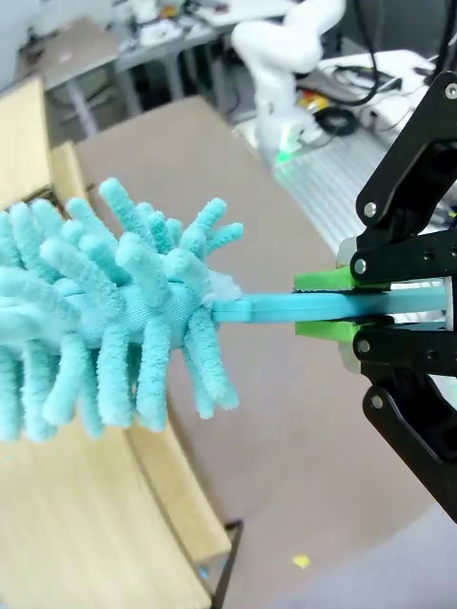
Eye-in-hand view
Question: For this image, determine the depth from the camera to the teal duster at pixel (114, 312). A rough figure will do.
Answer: 0.10 m

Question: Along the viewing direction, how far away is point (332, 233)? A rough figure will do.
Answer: 0.87 m

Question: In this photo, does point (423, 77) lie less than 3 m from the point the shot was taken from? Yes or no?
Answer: yes

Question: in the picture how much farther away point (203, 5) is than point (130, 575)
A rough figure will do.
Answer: 1.41 m

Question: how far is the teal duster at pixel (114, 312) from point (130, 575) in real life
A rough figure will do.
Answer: 0.22 m

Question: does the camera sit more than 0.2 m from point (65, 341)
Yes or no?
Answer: no

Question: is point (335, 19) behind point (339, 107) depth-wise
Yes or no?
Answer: no

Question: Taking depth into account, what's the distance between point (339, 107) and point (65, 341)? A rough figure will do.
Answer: 1.25 m

